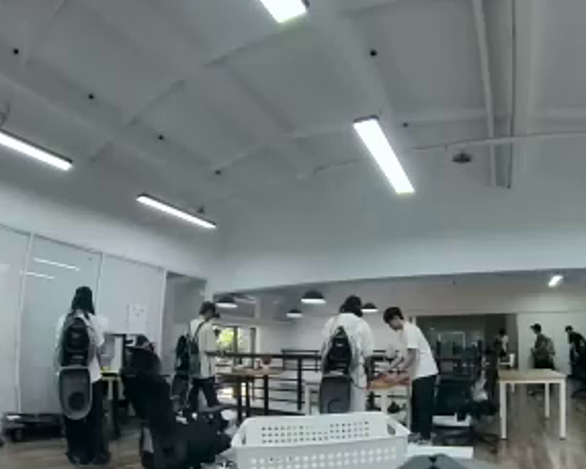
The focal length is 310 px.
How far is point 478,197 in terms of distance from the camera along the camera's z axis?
13.324ft

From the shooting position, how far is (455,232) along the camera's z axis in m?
4.108

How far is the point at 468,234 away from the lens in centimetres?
398.9

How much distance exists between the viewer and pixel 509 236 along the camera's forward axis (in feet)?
11.853

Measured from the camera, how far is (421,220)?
4.495 meters

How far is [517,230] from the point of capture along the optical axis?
3.566 metres

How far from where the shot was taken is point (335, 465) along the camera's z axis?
505 millimetres

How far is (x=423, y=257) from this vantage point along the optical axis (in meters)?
4.301

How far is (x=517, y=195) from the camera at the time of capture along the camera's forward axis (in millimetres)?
3714
